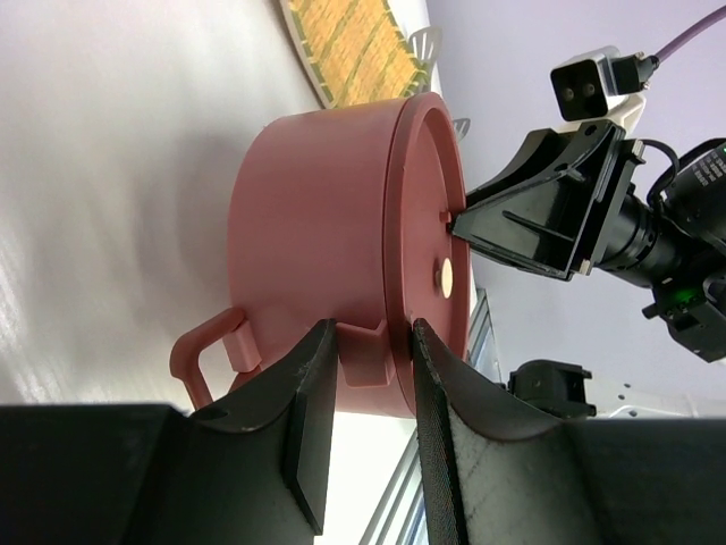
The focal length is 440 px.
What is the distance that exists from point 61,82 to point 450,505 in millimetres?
189

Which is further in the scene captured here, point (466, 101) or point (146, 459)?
point (466, 101)

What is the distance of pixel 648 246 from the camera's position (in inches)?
12.26

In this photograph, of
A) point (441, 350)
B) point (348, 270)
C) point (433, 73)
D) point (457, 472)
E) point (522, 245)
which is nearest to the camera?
point (457, 472)

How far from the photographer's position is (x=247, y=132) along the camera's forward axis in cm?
25.4

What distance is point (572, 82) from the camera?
311mm

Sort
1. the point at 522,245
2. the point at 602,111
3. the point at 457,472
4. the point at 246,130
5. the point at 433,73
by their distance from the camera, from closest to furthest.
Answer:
the point at 457,472
the point at 246,130
the point at 522,245
the point at 602,111
the point at 433,73

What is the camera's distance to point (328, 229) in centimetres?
14.6

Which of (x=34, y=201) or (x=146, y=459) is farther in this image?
(x=34, y=201)

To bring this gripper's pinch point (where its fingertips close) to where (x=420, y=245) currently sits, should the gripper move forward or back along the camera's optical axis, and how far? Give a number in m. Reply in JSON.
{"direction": "forward", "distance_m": 0.059}

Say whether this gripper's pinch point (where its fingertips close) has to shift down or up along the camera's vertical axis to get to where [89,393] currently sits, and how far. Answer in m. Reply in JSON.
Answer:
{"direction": "down", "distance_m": 0.025}

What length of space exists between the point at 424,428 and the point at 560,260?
0.207 metres

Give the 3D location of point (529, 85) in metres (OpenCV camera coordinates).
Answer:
(0.244, -0.286, 0.671)

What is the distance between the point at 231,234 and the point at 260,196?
0.018 m

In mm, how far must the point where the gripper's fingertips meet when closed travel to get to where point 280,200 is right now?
55

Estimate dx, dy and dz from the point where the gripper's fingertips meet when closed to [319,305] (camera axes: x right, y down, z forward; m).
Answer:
(-0.018, -0.008, 0.000)

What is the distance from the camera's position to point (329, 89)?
1.093 ft

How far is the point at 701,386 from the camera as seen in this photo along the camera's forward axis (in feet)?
2.436

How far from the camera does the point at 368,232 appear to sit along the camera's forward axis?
0.141 m

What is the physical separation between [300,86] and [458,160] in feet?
0.459

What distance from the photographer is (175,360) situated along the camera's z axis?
0.145 meters

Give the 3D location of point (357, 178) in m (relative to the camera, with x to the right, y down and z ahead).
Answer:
(-0.004, -0.031, 0.145)

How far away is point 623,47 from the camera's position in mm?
615

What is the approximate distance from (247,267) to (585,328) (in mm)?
756

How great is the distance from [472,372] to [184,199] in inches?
6.51

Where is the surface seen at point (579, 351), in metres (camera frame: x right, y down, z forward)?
(0.379, 0.141, 0.794)
